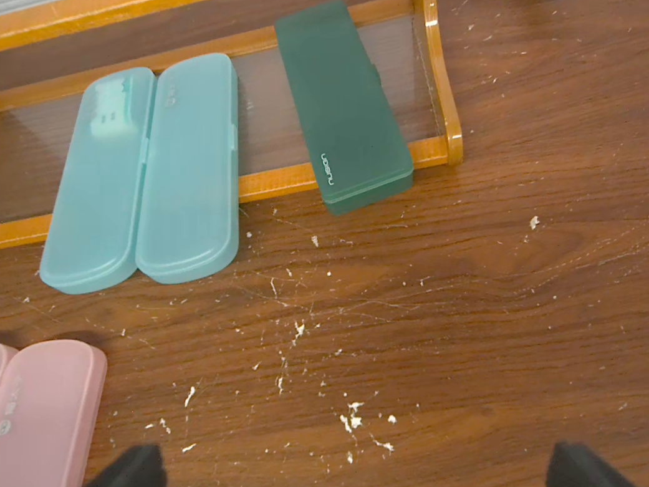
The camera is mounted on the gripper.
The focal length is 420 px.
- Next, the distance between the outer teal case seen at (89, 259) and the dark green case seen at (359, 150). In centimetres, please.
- 22.5 centimetres
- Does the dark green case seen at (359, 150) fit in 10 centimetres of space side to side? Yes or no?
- yes
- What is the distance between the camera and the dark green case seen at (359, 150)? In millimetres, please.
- 317 millimetres
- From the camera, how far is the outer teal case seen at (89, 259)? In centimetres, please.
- 32.7 centimetres
